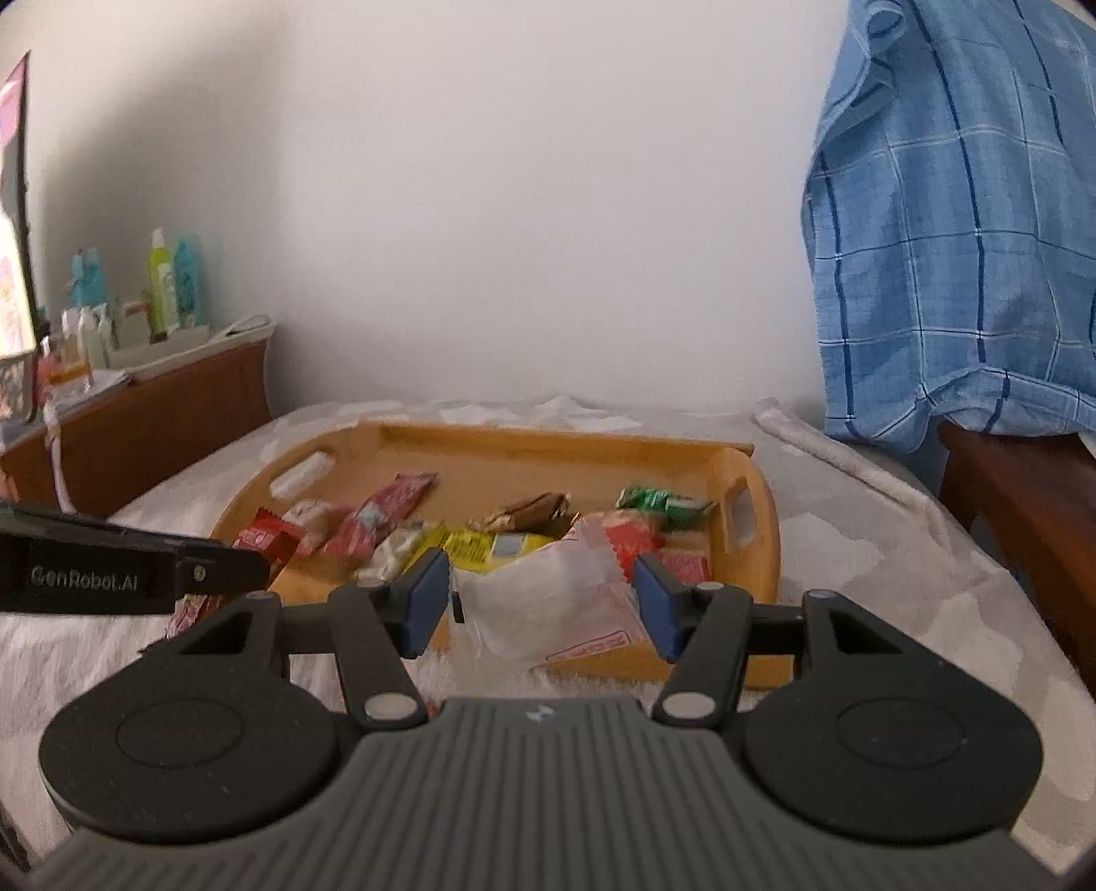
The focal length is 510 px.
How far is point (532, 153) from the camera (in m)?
0.599
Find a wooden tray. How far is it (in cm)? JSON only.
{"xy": [488, 468], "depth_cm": 42.8}
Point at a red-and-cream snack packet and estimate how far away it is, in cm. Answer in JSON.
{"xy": [390, 506], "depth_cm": 33.6}
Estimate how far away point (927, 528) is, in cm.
31.1
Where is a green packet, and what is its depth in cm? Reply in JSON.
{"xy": [683, 512], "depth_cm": 31.1}
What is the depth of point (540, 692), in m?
0.213
